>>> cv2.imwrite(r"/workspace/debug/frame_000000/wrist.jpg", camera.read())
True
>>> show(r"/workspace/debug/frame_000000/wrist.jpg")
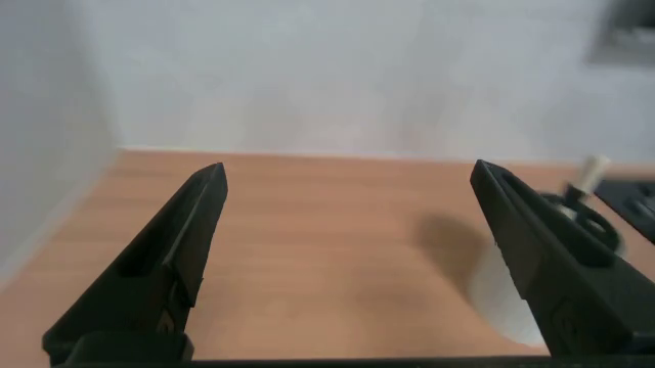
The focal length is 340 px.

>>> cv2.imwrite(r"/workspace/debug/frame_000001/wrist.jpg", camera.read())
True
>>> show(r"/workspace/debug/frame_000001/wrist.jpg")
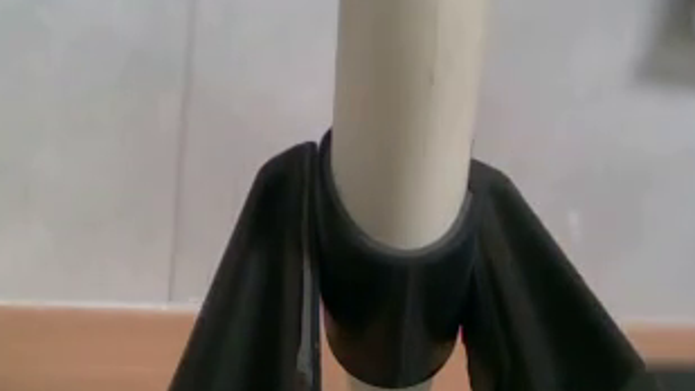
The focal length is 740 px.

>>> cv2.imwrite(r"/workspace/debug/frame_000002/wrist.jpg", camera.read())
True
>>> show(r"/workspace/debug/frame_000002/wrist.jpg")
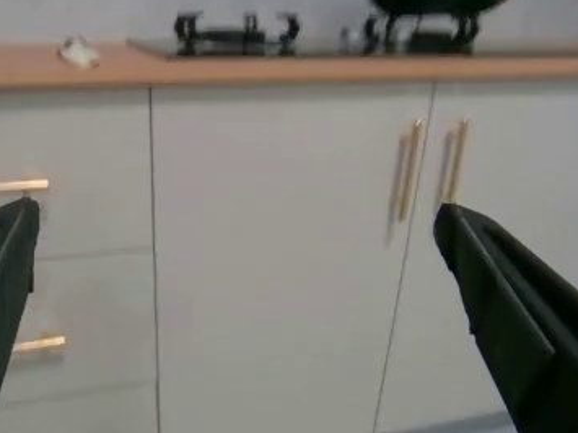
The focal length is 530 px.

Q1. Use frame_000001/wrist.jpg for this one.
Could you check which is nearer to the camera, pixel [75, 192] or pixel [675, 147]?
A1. pixel [75, 192]

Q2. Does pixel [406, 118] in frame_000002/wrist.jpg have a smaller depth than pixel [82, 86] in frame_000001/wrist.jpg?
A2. no

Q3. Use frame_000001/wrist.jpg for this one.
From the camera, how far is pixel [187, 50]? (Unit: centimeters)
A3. 62.8 cm

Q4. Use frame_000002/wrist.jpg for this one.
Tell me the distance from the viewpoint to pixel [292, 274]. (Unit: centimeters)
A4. 85.3 cm

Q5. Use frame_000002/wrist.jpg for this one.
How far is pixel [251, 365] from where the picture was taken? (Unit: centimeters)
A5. 89.7 cm

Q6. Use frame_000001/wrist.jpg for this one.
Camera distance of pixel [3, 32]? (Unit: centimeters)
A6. 58.8 cm

